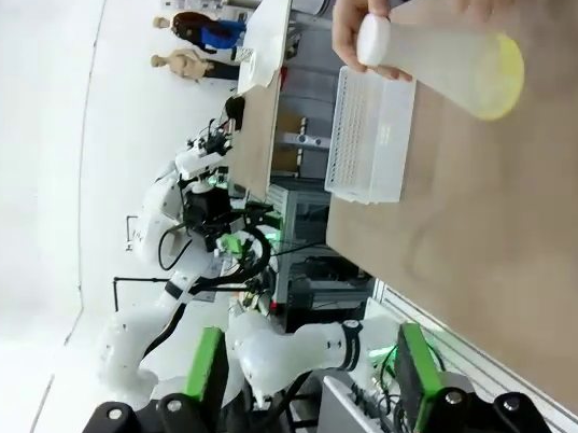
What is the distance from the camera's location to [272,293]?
1.99 m

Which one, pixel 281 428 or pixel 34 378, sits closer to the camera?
pixel 281 428

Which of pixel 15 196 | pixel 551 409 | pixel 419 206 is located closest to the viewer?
pixel 551 409

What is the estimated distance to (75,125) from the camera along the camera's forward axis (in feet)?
11.42

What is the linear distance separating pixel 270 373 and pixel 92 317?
3951mm

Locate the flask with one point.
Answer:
(447, 61)

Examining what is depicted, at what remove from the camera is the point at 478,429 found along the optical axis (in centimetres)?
8.4

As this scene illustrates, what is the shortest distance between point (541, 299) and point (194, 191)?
562 millimetres

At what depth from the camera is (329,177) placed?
0.89m

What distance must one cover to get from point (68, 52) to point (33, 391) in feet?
10.52

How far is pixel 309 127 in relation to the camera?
361.9 centimetres

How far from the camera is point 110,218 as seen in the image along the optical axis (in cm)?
382.9

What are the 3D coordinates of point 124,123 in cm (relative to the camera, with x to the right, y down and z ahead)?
(-166.7, -95.6, 364.5)

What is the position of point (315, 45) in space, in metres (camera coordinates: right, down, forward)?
(0.248, -1.626, 3.468)

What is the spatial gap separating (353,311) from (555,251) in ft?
6.85

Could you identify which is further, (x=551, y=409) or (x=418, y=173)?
(x=418, y=173)

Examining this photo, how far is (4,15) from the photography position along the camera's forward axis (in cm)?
291.2

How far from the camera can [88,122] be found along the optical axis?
3.52 metres
